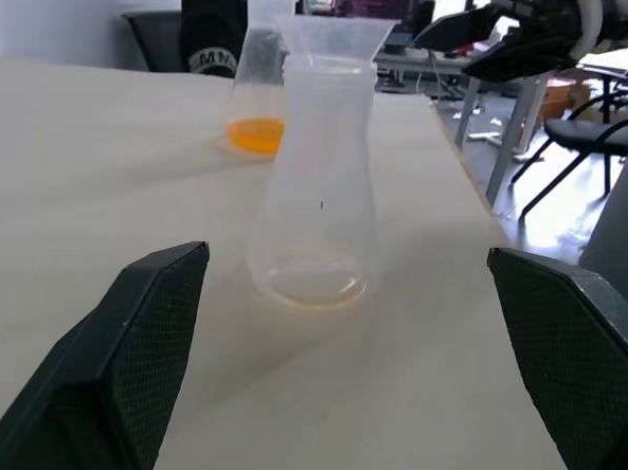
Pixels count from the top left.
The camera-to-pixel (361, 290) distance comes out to 25.7 centimetres.
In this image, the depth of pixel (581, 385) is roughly 6.7 centimetres.
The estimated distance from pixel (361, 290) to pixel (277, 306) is 5.3 centimetres.
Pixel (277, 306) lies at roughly 24.0 centimetres from the camera.
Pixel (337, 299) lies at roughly 24.6 centimetres from the camera.
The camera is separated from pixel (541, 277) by 7.9 centimetres.
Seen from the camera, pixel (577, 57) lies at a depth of 33.4 centimetres.
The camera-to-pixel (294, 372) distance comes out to 20.3 centimetres.
